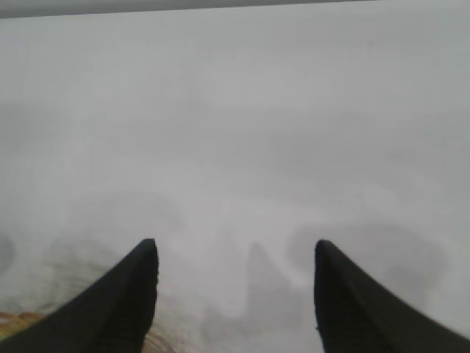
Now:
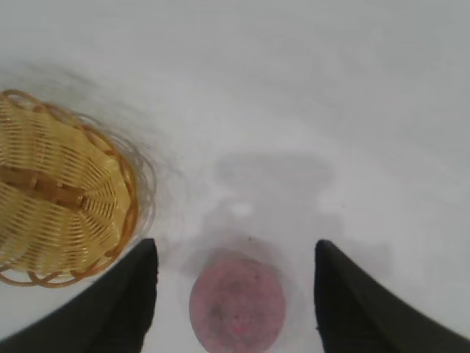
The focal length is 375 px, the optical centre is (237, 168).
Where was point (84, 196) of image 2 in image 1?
out of view
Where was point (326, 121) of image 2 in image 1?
[394, 271]
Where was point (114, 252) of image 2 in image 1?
out of view
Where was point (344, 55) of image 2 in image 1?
[392, 184]
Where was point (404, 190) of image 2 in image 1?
out of view
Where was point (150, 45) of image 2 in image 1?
[174, 219]
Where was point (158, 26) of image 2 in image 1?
[180, 196]
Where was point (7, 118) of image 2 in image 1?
out of view
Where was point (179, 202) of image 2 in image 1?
out of view
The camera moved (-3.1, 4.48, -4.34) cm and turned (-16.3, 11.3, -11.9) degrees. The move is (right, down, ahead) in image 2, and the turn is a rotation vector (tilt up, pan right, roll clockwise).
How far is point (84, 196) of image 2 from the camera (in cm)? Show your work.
In image 1: out of view, so can't triangulate
Depth ≈ 28.4 cm
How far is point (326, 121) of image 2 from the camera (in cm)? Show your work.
In image 1: (394, 271)
Lens distortion: small
Corrected for the turn = (394, 271) rotated by (16.3, -11.3, 11.9) degrees = (297, 180)
Shift in y = 180 - 121 = 59 px
Pixels from centre = 180 - 168 = 12 px
Depth = (focal length × move down - pixels from centre × move ahead) / shift = (375 × 4.48 - 12 × (-4.34)) / 59 = (1680 - (-52.08)) / 59 = 1732.08 / 59 = 29.4 cm
